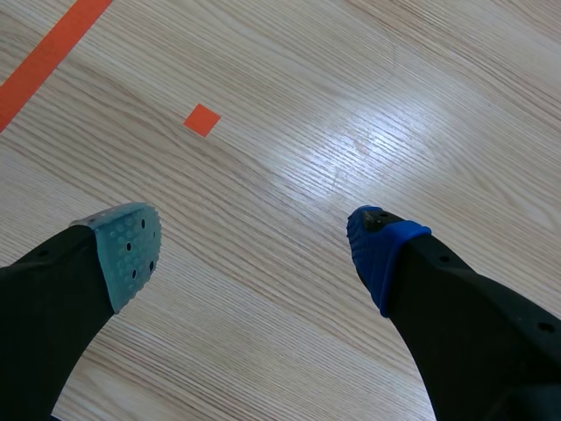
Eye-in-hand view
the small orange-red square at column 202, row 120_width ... 0.7 in
